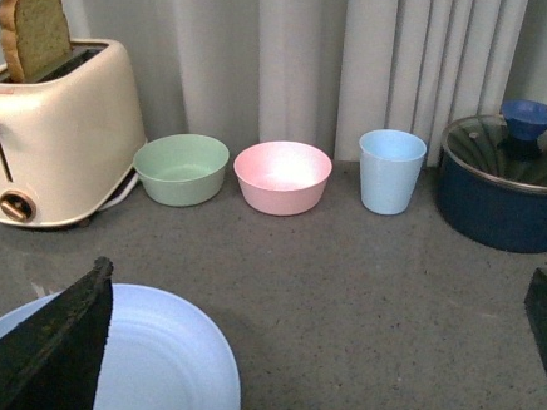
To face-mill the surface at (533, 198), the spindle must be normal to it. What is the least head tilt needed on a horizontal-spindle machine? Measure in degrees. Roughly 1 degree.
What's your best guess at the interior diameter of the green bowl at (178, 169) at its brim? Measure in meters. Roughly 0.11 metres.
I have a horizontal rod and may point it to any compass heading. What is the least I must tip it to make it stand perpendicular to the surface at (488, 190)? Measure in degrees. Roughly 1 degree.
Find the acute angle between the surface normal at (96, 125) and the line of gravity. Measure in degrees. Roughly 86 degrees.
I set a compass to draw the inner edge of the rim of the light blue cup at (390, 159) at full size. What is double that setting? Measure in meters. Roughly 0.07 metres.
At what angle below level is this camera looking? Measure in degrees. Roughly 35 degrees.
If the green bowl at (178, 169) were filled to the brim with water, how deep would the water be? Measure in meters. Roughly 0.04 metres.
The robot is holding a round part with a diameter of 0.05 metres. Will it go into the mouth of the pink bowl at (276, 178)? Yep.
